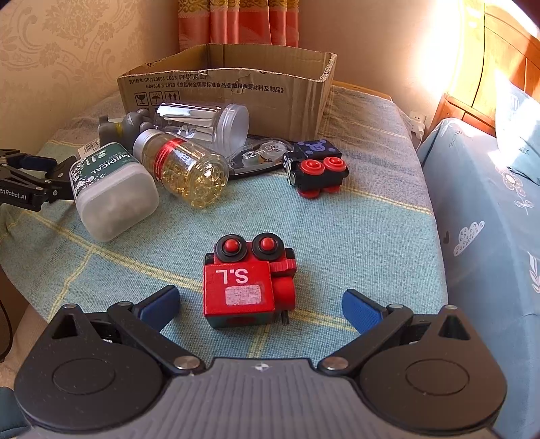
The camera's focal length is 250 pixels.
Q1. Depth estimate for the spot at pixel x=107, y=54, please. (in cm)
A1. 35.6 centimetres

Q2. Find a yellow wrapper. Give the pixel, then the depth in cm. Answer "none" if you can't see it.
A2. none

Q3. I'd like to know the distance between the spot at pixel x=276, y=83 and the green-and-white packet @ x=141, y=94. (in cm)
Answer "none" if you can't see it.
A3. none

Q4. The red toy train @ x=248, y=282 is how far from the camera (cm)? Answer "none" if you can't see it.
A4. 12.9 centimetres

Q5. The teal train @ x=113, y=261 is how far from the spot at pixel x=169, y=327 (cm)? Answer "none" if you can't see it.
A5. none

